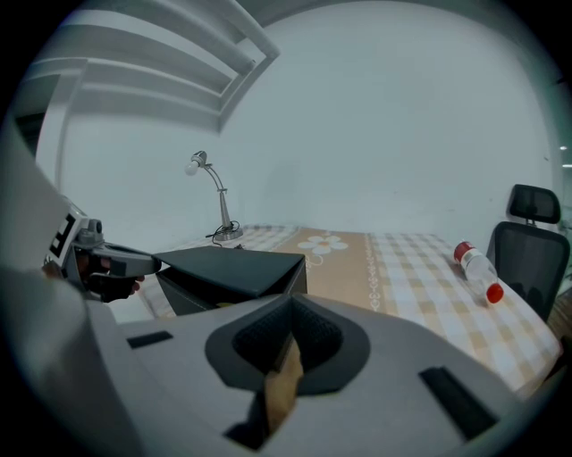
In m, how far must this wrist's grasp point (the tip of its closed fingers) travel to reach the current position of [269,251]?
0.360

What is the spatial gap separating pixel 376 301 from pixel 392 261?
166 millimetres

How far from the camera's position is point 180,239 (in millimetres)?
638

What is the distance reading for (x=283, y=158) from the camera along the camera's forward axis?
64.9 cm

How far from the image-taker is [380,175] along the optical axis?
1.586 ft

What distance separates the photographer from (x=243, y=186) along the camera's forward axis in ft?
2.641

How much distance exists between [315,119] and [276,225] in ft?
1.905

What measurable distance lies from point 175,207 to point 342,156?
893 mm

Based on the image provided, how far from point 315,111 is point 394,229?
666 mm

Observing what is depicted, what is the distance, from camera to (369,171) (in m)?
0.499

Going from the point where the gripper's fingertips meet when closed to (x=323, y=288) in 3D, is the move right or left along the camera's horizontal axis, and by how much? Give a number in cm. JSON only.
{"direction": "right", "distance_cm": 7.4}

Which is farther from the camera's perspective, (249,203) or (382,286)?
(249,203)

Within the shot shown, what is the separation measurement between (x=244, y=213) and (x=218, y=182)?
0.296 metres

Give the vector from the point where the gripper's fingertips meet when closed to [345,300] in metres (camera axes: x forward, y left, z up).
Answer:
(0.103, -0.105, -0.075)

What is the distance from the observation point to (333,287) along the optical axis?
24.7cm

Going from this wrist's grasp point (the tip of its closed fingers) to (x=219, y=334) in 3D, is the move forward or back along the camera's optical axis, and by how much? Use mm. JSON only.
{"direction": "back", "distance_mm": 57}

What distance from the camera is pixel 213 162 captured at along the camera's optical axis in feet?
2.608

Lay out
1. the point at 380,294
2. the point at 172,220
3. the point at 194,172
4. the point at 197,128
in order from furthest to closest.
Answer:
the point at 197,128, the point at 172,220, the point at 194,172, the point at 380,294

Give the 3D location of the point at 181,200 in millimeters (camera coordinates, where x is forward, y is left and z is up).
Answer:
(638, 615, 156)

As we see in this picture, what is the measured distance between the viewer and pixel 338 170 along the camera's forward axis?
0.554 metres

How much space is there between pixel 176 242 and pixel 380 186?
3.450 feet

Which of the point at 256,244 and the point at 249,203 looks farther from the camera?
the point at 249,203

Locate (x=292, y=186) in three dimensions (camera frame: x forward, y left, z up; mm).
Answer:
(667, -15, 208)

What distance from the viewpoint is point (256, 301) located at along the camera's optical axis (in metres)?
0.087

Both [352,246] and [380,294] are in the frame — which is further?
[352,246]

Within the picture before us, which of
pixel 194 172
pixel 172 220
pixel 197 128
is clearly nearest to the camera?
pixel 194 172

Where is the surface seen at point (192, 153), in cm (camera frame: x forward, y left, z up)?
(66.0, 60.0, 46.3)
